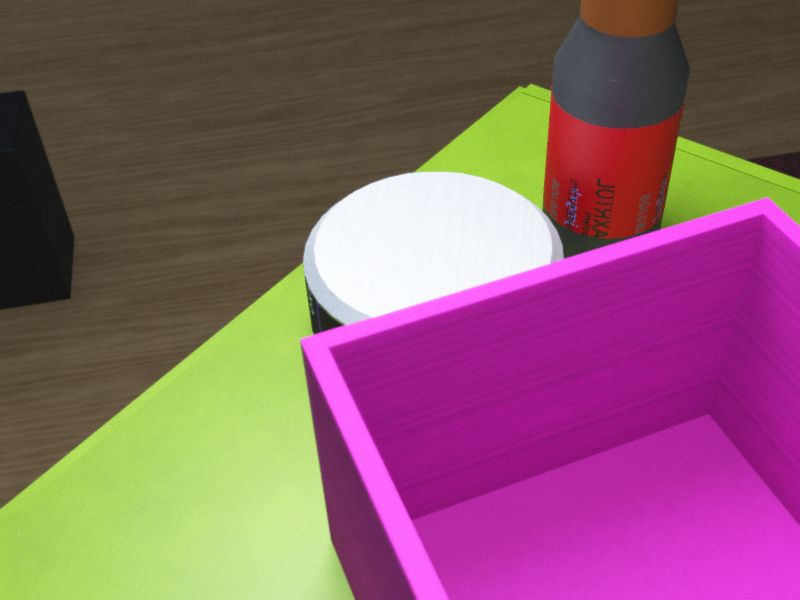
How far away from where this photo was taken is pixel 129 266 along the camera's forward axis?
206.3cm

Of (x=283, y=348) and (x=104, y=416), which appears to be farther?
(x=104, y=416)

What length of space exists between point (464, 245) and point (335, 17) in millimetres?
2596

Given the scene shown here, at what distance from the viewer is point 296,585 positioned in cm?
27.6

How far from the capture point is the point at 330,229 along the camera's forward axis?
33.1cm

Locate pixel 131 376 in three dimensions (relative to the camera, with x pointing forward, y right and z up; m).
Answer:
(1.840, -0.494, -0.141)

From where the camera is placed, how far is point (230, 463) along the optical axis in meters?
0.307

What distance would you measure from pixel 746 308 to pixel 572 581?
0.088 meters

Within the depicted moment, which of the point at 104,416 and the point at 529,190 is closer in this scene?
the point at 529,190

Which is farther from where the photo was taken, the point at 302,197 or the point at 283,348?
the point at 302,197

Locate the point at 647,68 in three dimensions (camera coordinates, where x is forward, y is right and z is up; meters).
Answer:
(0.312, 0.077, 0.072)

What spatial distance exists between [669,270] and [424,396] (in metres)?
0.071

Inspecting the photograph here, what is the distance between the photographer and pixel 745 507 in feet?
0.935

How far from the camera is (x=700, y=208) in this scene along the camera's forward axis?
387mm

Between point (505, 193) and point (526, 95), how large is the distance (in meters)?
0.123

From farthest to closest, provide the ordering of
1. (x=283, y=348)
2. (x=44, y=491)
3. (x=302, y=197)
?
(x=302, y=197)
(x=283, y=348)
(x=44, y=491)

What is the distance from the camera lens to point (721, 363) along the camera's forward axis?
0.294 m

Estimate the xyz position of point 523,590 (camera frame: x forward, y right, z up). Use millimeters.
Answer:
(269, 33, -78)

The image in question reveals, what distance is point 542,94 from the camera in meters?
0.448

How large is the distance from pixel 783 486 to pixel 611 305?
0.079 m

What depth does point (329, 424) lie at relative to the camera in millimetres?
223

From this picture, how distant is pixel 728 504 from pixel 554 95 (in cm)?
14.2

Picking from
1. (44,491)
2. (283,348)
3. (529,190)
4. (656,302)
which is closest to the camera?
(656,302)
